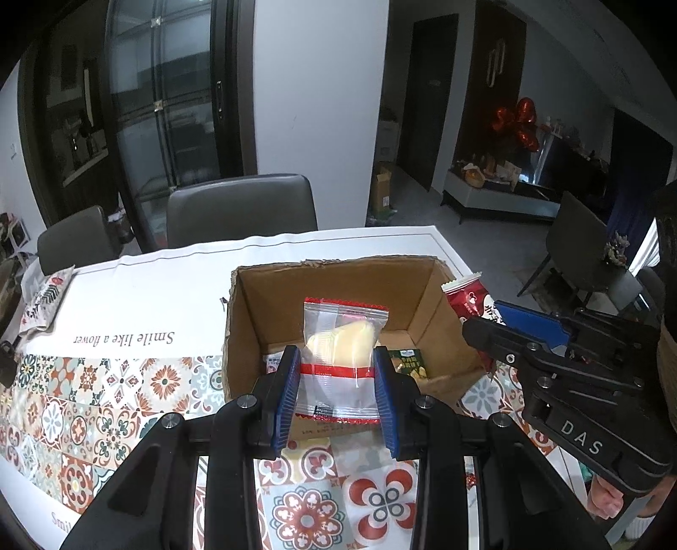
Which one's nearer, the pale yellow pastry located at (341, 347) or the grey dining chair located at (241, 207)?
The pale yellow pastry.
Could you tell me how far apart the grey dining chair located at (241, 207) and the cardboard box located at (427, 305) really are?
0.460 m.
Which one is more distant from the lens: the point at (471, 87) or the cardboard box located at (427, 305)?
The point at (471, 87).
